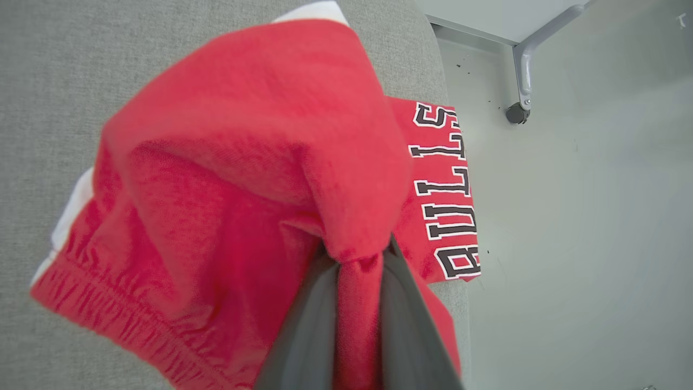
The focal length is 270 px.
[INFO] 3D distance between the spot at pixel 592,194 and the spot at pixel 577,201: 6.3 centimetres
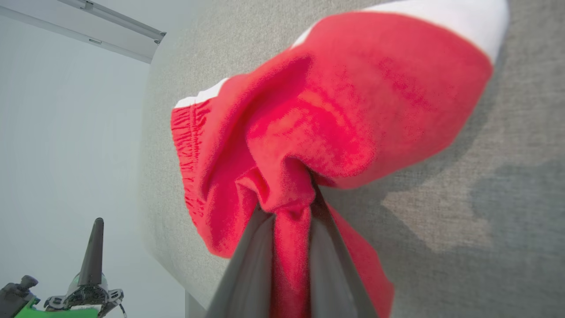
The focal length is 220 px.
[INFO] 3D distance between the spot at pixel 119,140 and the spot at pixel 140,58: 35.0 centimetres
